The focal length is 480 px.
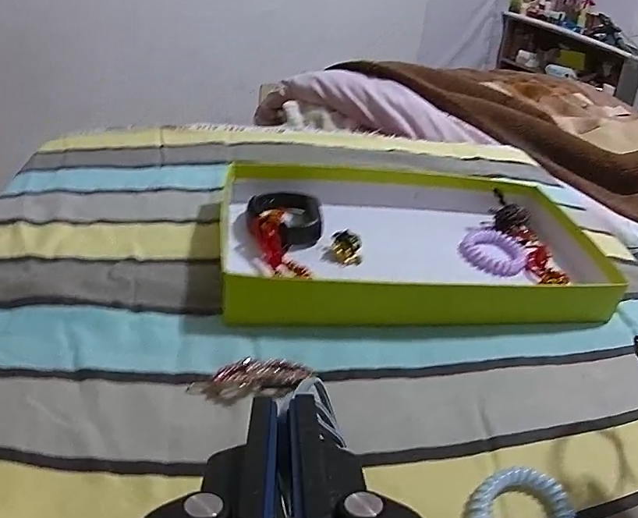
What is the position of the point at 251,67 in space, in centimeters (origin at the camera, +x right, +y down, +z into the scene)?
(-20.6, -61.5, 143.9)

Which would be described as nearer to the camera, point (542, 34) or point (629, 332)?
point (629, 332)

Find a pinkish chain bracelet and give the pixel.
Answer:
(253, 377)

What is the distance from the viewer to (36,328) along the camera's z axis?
0.232 m

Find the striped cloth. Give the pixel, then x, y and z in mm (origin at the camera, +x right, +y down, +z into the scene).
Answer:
(54, 311), at (-151, 29, 244)

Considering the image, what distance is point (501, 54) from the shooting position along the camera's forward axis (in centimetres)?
230.0

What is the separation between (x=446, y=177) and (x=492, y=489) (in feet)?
0.901

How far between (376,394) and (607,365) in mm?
165

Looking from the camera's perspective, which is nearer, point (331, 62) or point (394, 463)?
point (394, 463)

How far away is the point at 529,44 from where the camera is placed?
7.437 feet

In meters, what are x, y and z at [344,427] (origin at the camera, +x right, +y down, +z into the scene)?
(0.013, 0.078, 0.213)

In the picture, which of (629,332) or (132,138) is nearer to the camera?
(629,332)

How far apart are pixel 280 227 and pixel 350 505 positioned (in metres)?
0.252

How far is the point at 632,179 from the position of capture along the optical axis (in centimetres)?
69.8

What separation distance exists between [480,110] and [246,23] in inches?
35.42

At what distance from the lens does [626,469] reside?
0.201 meters

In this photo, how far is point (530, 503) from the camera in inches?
7.23

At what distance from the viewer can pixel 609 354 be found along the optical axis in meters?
0.278

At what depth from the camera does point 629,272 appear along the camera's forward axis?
364 mm
